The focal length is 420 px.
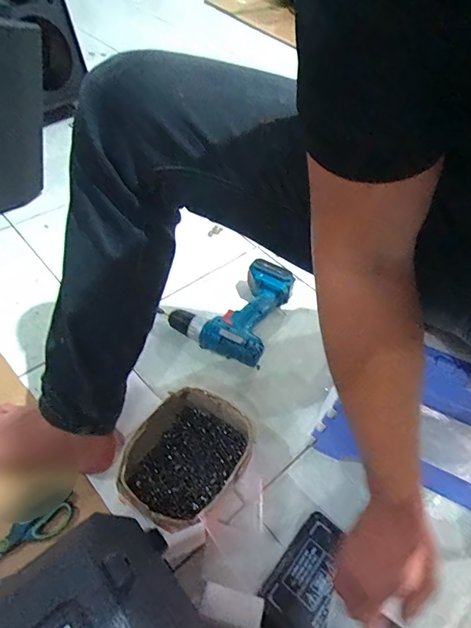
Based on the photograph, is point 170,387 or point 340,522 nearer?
point 340,522

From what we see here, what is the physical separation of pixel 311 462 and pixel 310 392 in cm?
12.4

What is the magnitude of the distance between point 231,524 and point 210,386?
21.9 cm

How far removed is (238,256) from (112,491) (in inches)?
21.95

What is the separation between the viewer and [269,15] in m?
2.30

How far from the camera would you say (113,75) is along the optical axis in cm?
41.0

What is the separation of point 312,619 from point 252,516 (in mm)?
135

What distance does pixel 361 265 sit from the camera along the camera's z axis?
12.20 inches

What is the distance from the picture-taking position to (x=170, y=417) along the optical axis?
648mm

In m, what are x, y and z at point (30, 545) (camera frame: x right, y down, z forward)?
(-0.262, 0.297, 0.534)

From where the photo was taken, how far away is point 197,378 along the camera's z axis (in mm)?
723

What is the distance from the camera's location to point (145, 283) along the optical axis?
523mm

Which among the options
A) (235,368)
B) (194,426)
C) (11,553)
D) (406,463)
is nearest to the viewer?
(406,463)

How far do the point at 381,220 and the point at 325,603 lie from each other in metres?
0.48

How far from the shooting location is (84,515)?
568 mm

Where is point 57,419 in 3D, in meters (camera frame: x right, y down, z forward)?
(-0.228, 0.135, 0.534)

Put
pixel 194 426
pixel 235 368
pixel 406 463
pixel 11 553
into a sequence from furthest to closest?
1. pixel 235 368
2. pixel 194 426
3. pixel 11 553
4. pixel 406 463

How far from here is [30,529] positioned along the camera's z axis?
54.4cm

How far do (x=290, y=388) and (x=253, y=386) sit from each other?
0.07 m

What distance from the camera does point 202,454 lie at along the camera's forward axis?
2.051 ft

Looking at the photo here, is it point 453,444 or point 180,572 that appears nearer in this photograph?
point 180,572

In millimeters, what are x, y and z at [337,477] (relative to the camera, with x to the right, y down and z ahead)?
(153, 245, 626)
